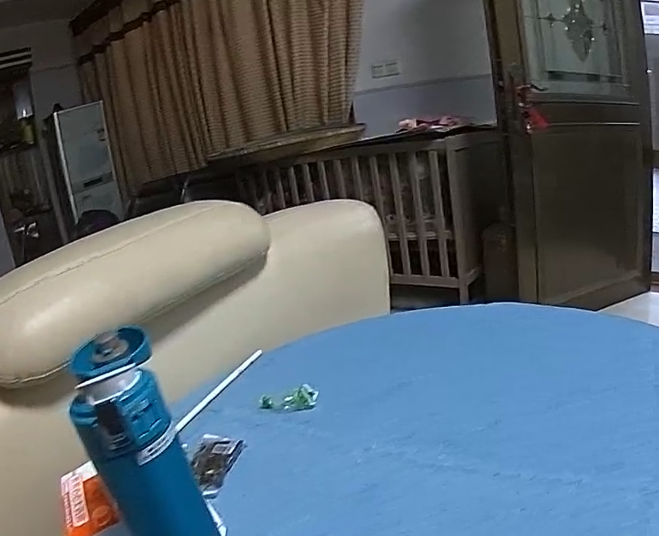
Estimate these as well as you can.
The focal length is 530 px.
Q1. Depth to the surface at (385,491), please. Tell me briefly.
A1. Estimated at 1.5 feet.

Q2. i need the depth for the surface at (459,109)
Tell me briefly.
A2. The depth is 9.1 feet.

Q3. Which one's nearer, the surface at (458,403) or the surface at (576,164)? Tell me briefly.
A3. That would be the surface at (458,403).

Q4. How far would I have to move to get from the surface at (459,109) to the surface at (40,211) in a straight line? Tell me briefly.
A4. 11.5 feet or so.

Q5. Determine the distance from the surface at (458,403) to the surface at (576,164). Tell me briefly.
A5. I'd say 5.9 feet.

Q6. What's the range from the camera to the surface at (40,211)? Tell me briefly.
A6. I'd estimate 13.6 feet.

Q7. Report the depth value at the surface at (101,414). Tell me briefly.
A7. Estimated at 0.9 feet.

Q8. Camera distance of the surface at (78,13)? Tell me briefly.
A8. I'd estimate 13.6 feet.

